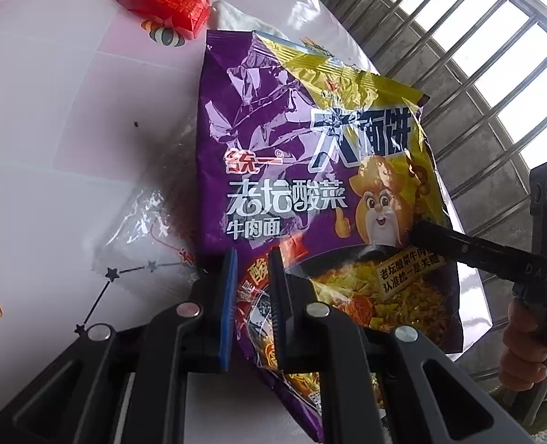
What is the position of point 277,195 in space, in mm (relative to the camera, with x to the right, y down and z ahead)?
(2, -13, 138)

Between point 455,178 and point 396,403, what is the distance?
39.32 inches

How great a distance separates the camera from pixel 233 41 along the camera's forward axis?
5.49 inches

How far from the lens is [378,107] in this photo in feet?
0.578

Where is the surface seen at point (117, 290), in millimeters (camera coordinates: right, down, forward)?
(-61, 29, 100)

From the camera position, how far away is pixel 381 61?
1.115 metres

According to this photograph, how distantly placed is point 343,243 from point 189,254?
79 millimetres

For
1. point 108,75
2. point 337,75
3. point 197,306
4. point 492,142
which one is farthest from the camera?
point 492,142

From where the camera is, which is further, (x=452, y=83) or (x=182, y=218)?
(x=452, y=83)

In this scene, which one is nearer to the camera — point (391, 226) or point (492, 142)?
point (391, 226)

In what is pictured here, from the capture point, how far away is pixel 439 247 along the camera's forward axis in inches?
6.30

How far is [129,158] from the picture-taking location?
0.417ft

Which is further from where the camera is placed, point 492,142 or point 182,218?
point 492,142

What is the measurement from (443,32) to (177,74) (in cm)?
119.2

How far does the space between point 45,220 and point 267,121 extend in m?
0.117

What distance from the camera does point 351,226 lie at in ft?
0.507

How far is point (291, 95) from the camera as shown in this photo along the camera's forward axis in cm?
15.0

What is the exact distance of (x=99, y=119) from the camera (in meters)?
0.125

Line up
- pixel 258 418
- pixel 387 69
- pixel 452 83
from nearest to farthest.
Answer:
pixel 258 418, pixel 452 83, pixel 387 69

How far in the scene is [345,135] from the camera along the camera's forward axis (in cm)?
16.2

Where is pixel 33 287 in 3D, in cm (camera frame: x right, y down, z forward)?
(-9.0, 2.9, 7.9)

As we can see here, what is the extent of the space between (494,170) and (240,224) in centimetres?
91.6

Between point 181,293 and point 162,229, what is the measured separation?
3.1cm
